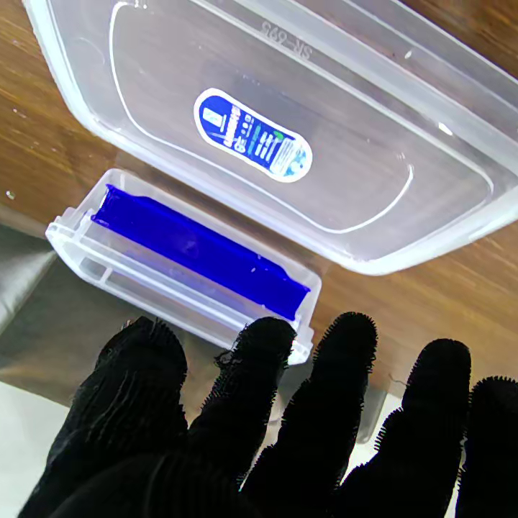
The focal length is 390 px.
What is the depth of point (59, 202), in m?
0.42
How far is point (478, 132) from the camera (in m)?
0.13
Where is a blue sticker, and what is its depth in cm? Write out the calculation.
Pixel: (234, 128)
Edges: (195, 105), (308, 170)
Span in the image = √((308 - 195)² + (170 - 105)²) = 130 px
Actual span ≈ 5.9 cm
Distance = focal length × actual span / span in the image = 390 × 5.9 / 130 = 17.7 cm
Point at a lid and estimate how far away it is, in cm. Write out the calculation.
Pixel: (138, 242)
Edges: (70, 208), (311, 330)
Span in the image = √((311 - 70)² + (330 - 208)²) = 270 px
Actual span ≈ 19.4 cm
Distance = focal length × actual span / span in the image = 390 × 19.4 / 270 = 28.0 cm
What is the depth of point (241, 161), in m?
0.20
